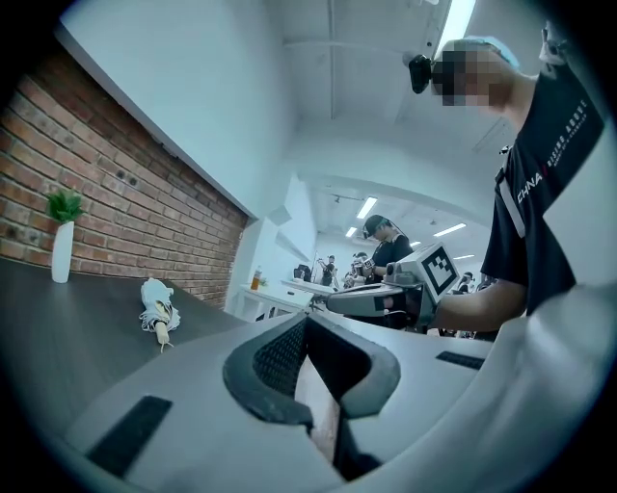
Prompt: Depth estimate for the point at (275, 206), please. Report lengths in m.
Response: 1.470 m, roughly.

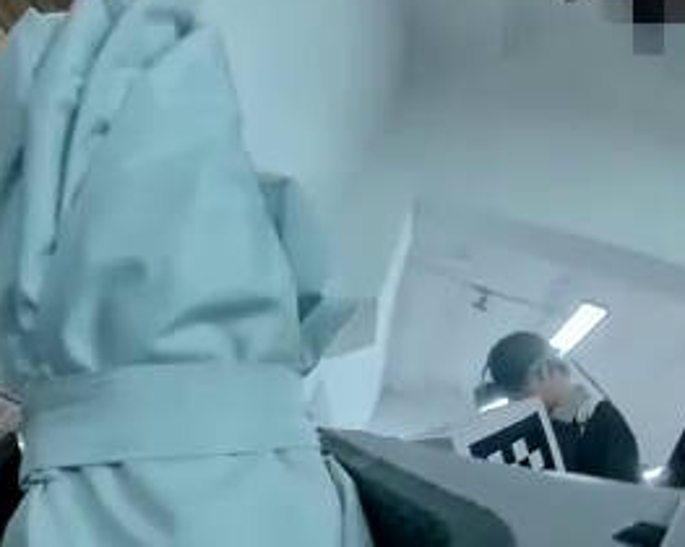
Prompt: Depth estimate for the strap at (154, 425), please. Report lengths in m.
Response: 0.084 m, roughly.

